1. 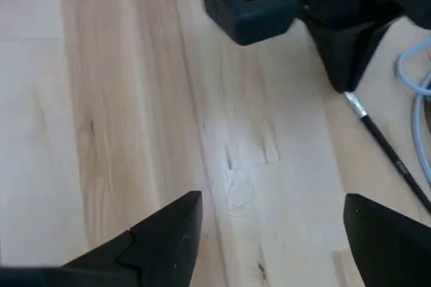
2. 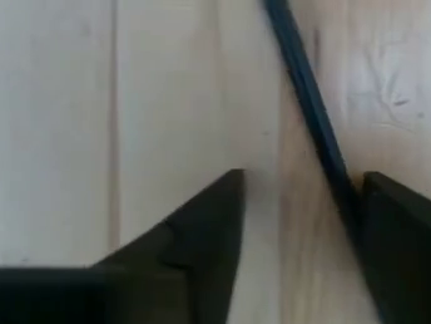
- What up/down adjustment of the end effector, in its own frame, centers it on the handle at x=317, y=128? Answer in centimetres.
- 1.5 centimetres up
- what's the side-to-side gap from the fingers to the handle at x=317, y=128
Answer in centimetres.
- 0.3 centimetres right
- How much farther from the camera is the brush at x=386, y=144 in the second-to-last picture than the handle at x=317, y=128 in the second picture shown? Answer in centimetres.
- 14.1 centimetres
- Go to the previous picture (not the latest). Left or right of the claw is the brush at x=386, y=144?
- right
